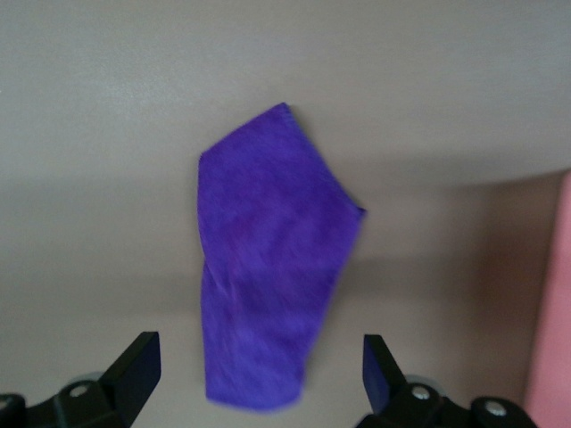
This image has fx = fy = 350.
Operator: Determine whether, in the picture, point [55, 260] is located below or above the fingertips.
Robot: Above
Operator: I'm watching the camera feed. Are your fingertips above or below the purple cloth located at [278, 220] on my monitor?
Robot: Below
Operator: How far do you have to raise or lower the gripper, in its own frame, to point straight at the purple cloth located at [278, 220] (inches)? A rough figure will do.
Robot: Up by 2 inches
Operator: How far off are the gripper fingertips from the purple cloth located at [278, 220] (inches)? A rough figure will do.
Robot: Approximately 4 inches
